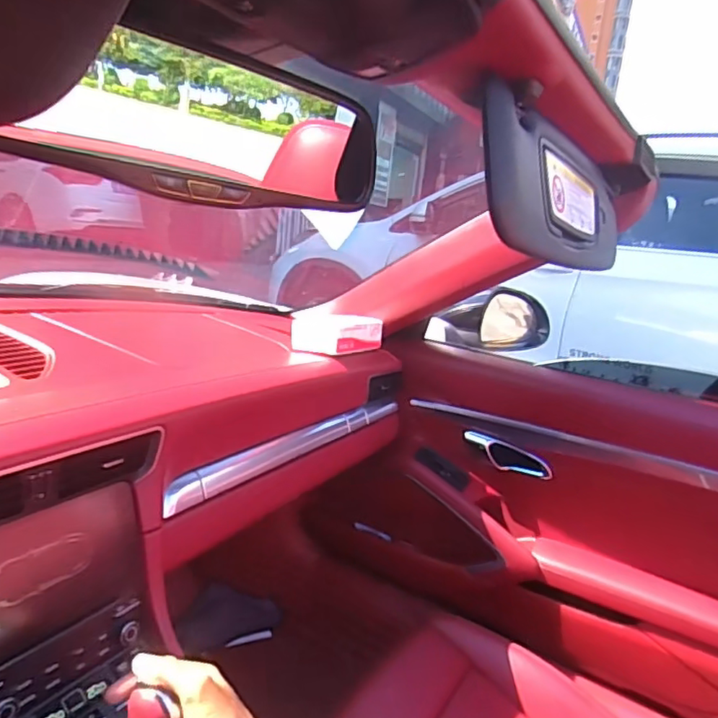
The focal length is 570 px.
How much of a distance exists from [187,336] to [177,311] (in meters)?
0.098

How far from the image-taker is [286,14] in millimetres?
285

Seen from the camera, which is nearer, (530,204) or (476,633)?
(530,204)

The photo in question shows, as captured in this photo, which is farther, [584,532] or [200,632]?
[200,632]

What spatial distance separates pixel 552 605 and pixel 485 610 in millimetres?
134

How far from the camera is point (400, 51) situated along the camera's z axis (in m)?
0.349

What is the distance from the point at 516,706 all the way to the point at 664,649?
9.88 inches

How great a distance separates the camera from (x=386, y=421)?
107.1 centimetres

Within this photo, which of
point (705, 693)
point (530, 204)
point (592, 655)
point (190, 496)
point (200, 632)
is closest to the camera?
point (530, 204)

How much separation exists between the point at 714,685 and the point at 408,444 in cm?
58.7

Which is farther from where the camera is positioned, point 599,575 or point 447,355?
point 447,355

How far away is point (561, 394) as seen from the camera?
3.231ft

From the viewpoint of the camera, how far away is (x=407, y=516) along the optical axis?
110.3cm

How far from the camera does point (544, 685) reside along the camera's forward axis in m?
0.874

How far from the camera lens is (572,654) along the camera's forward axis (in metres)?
0.969

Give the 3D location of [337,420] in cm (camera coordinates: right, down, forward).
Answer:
(-3.5, 9.9, 92.7)

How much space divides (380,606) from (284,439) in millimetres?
547

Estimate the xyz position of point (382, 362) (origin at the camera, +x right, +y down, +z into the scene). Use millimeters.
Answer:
(39, 6, 960)

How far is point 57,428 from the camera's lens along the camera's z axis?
0.527 metres

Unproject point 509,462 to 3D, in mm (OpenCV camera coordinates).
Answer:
(262, 182, 1000)

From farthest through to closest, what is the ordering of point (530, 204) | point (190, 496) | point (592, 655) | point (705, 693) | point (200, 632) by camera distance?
1. point (200, 632)
2. point (592, 655)
3. point (705, 693)
4. point (190, 496)
5. point (530, 204)

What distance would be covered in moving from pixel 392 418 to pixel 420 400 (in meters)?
0.064

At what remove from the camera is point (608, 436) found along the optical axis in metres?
0.970
